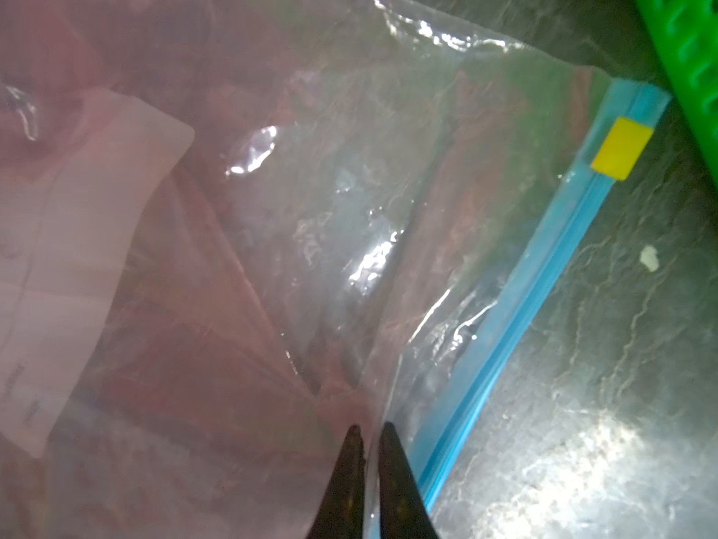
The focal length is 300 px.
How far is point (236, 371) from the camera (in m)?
0.112
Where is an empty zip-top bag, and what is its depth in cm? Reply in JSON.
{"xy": [340, 210], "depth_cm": 10.8}
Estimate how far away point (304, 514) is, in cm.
10.8
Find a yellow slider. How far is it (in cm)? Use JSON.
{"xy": [619, 147], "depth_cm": 9.5}
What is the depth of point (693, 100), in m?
0.088
